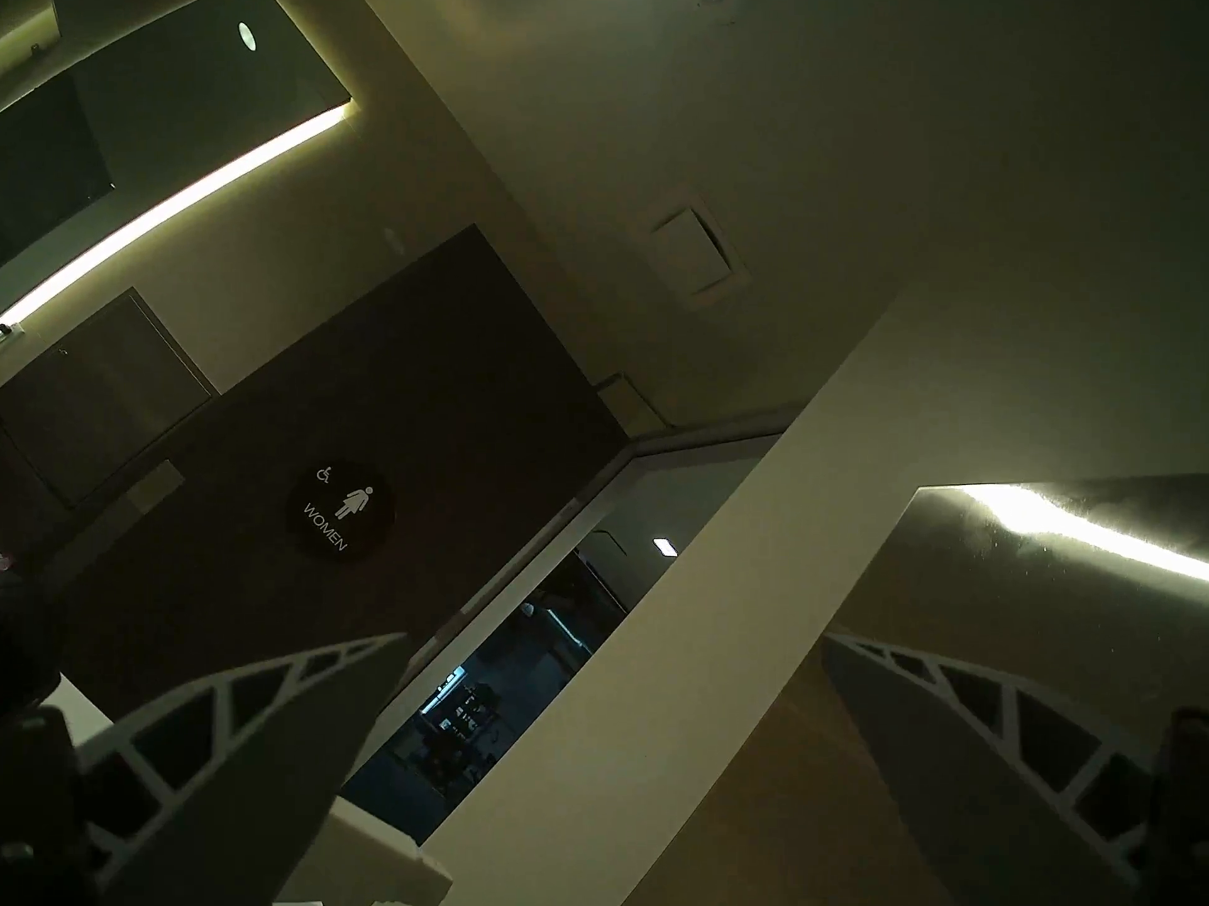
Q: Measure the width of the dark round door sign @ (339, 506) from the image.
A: The dark round door sign @ (339, 506): about 29.0 cm.
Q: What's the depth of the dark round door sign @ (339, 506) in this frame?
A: About 168.7 cm.
